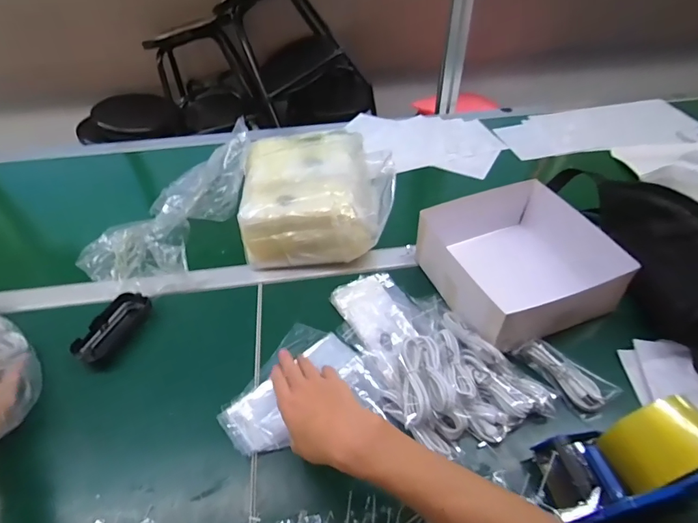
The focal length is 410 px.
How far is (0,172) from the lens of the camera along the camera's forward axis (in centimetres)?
211.9

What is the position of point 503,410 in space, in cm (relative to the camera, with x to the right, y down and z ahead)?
(17.1, 16.5, 45.6)

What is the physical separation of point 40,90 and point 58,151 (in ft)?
1.017

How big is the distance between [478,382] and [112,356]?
482 mm

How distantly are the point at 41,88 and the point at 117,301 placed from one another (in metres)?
2.094

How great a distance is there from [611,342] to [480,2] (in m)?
2.417

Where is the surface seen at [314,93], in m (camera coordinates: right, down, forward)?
(-0.126, -0.607, 1.490)

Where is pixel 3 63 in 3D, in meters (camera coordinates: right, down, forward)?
(-1.610, -0.924, 1.920)

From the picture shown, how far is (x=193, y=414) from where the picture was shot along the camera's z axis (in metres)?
0.656

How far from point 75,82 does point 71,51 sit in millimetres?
143

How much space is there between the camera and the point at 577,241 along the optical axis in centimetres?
57.8

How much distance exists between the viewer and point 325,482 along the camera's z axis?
1.426 ft

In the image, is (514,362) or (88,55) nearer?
(514,362)

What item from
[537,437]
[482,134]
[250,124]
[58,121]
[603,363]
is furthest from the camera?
[58,121]

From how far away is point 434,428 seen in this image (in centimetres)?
45.3

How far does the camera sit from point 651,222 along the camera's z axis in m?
0.595

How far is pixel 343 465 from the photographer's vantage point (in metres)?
0.352

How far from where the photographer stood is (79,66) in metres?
2.056

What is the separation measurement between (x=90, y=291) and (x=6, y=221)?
7.299 feet

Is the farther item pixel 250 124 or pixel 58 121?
pixel 58 121

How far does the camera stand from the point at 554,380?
489 millimetres

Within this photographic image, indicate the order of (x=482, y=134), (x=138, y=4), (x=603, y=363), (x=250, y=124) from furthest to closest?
(x=138, y=4) → (x=250, y=124) → (x=482, y=134) → (x=603, y=363)
